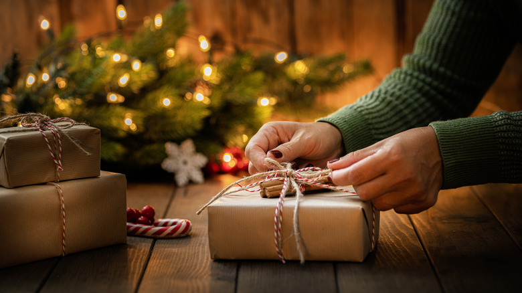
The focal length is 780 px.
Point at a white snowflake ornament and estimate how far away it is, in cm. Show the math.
Location: (184, 162)
Opposite edges: (168, 142), (200, 182)
Size in pixels = √((200 − 168)² + (182 − 142)²) = 51 px
Actual size ≈ 9.3 cm
Distance from the camera = focal length × actual size ÷ size in pixels = 780 × 9.3 ÷ 51 = 142.2 cm
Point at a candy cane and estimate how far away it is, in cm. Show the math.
Location: (162, 230)
Opposite edges: (127, 231), (191, 227)
Size in pixels = √((191 − 127)² + (231 − 227)²) = 64 px
Actual size ≈ 8.1 cm
Distance from the camera = focal length × actual size ÷ size in pixels = 780 × 8.1 ÷ 64 = 98.7 cm
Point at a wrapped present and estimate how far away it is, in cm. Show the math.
Location: (292, 223)
Opposite edges: (198, 212), (377, 224)
Size in pixels = √((377 − 198)² + (224 − 212)²) = 179 px
Actual size ≈ 20.3 cm
Distance from the camera = focal length × actual size ÷ size in pixels = 780 × 20.3 ÷ 179 = 88.5 cm
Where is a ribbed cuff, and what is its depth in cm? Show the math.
Location: (468, 151)
Opposite edges: (460, 119), (475, 184)
Size in pixels = √((475 − 460)² + (184 − 119)²) = 67 px
Actual size ≈ 8.0 cm
Distance from the camera = focal length × actual size ÷ size in pixels = 780 × 8.0 ÷ 67 = 93.1 cm
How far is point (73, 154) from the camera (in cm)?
92.1
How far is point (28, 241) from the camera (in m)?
0.899
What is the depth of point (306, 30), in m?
1.755
